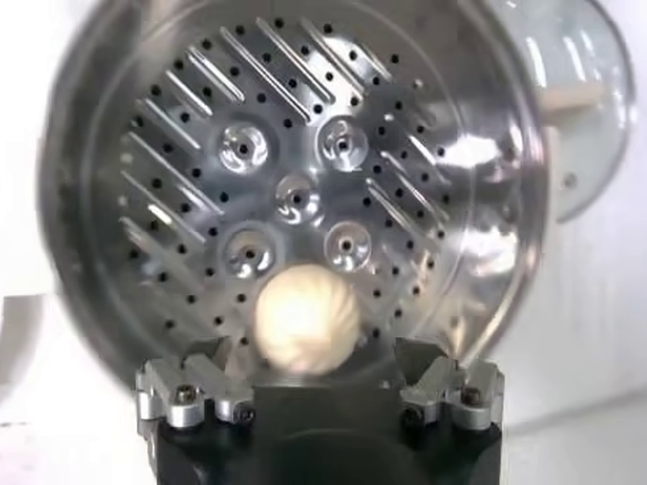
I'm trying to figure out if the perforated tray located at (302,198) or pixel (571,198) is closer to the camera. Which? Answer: The perforated tray located at (302,198).
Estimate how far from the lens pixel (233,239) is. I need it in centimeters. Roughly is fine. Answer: 32 cm.
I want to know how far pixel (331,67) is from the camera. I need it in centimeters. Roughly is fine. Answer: 32 cm.
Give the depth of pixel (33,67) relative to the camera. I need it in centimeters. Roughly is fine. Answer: 39 cm.
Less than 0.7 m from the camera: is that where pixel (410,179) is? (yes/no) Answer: Yes.
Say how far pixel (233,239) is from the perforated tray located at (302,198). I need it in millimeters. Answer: 61 mm.
